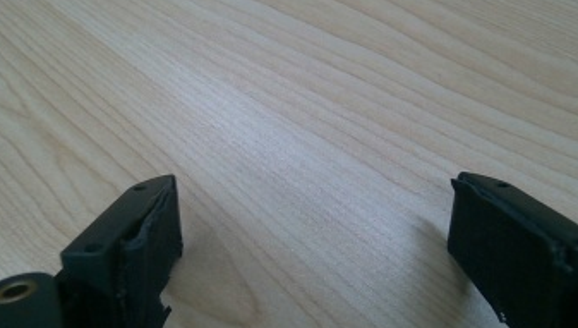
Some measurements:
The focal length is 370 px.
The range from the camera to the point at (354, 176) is 4.5in.
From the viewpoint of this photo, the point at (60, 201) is 4.3in away.
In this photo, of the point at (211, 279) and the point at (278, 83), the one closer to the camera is the point at (211, 279).
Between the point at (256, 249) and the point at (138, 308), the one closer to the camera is the point at (138, 308).
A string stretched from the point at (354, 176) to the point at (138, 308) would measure 2.8in.
